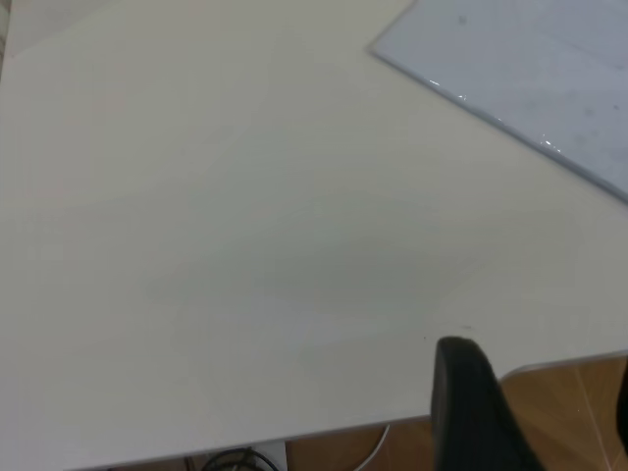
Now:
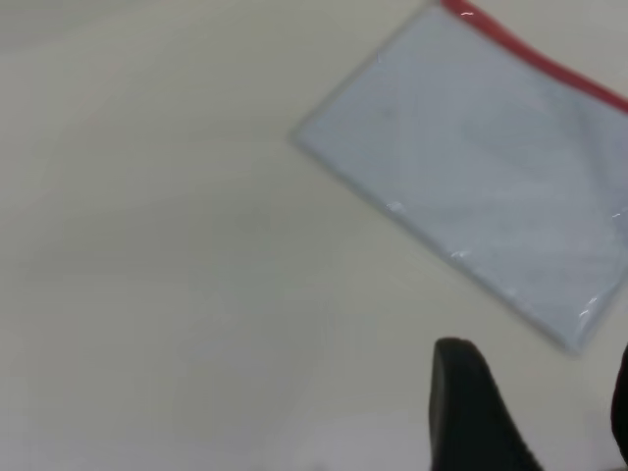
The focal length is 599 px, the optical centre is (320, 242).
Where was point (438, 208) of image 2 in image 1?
[516, 99]
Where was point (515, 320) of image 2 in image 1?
[602, 196]
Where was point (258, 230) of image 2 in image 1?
[340, 130]
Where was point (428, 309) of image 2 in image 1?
[509, 191]
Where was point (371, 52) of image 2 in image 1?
out of view
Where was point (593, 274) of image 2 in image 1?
out of view
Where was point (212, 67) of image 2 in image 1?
out of view
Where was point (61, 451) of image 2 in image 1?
[172, 320]
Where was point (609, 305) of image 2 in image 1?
out of view
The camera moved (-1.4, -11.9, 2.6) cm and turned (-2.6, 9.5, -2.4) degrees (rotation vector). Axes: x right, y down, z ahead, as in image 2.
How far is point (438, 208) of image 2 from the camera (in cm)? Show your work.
In image 1: (516, 99)
Lens distortion: small
With the camera's turn undone = (516, 99) rotated by (2.6, -9.5, 2.4) degrees = (418, 82)
Shift in y = 82 − 208 = -126 px
Pixels from centre = 82 − 242 = -160 px
Depth = (focal length × move down − pixels from centre × move ahead) ÷ shift = (599 × (-11.9) − (-160) × 2.6) ÷ (-126) = (-7128.1 − (-416)) ÷ (-126) = -6712.1 ÷ (-126) = 53.3 cm
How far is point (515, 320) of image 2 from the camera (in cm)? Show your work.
In image 1: (602, 196)
Lens distortion: small
With the camera's turn undone = (602, 196) rotated by (2.6, -9.5, 2.4) degrees = (491, 181)
Shift in y = 181 − 320 = -139 px
Pixels from centre = 181 − 242 = -61 px
Depth = (focal length × move down − pixels from centre × move ahead) ÷ shift = (599 × (-11.9) − (-61) × 2.6) ÷ (-139) = (-7128.1 − (-158.6)) ÷ (-139) = -6969.5 ÷ (-139) = 50.1 cm
